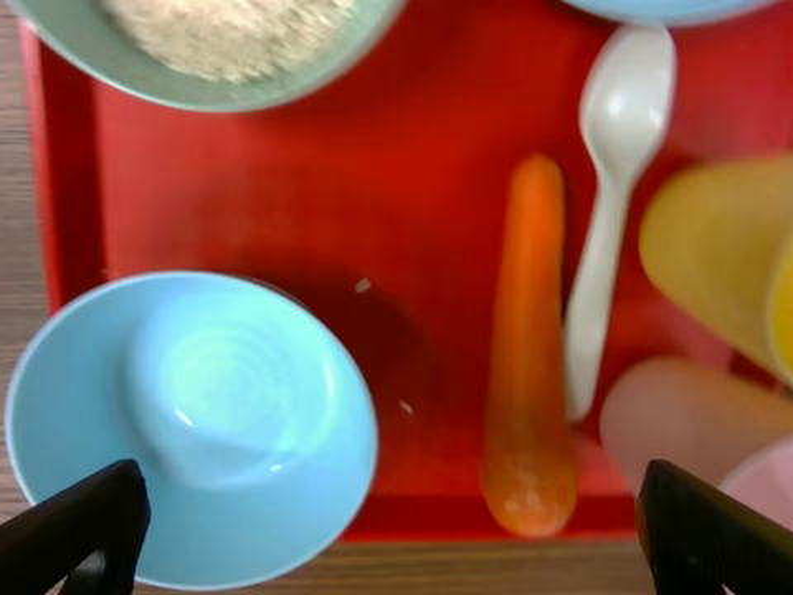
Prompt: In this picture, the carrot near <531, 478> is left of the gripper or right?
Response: right

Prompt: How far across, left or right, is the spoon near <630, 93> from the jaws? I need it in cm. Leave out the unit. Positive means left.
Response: -8.6

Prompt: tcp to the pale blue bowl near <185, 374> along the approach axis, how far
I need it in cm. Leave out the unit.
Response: 10.9

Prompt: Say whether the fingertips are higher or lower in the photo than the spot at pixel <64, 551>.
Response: higher

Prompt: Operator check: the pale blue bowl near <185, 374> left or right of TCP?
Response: left

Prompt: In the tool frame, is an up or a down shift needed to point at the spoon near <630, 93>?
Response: up

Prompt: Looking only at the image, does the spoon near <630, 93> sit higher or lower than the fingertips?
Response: higher

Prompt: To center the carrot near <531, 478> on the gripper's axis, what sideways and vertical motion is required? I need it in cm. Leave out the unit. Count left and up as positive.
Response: (-5.2, -8.0)

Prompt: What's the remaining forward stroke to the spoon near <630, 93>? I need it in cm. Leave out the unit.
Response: 13.7

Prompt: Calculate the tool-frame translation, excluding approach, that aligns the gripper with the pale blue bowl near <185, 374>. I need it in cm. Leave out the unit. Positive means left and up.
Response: (8.4, -5.0)

